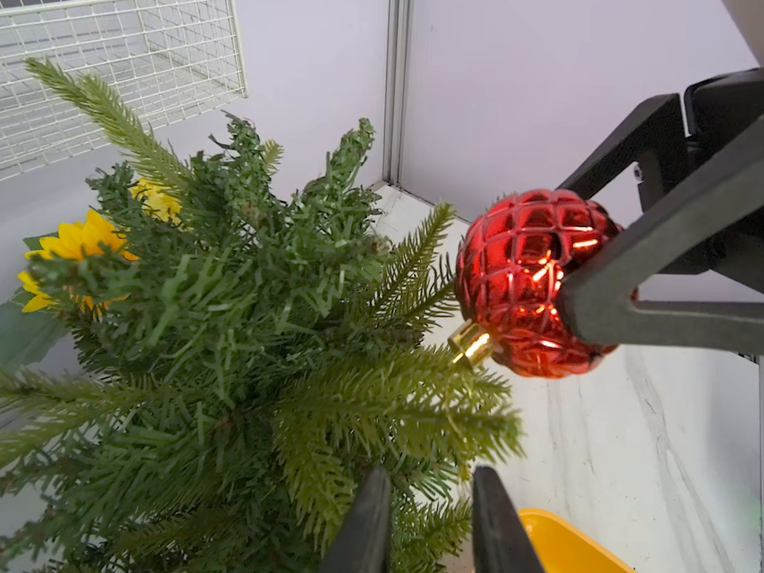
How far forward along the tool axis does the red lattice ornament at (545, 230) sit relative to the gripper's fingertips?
That'd be 0.050 metres.
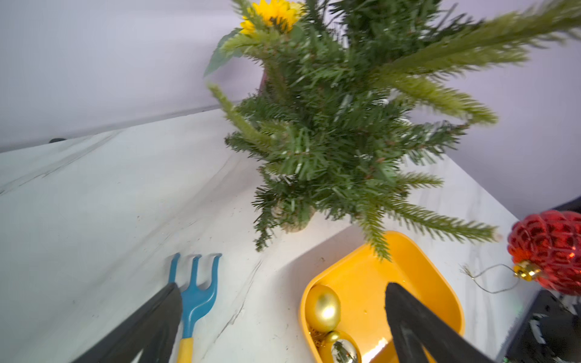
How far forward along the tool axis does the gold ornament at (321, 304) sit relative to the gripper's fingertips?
That'd be 0.125 metres.
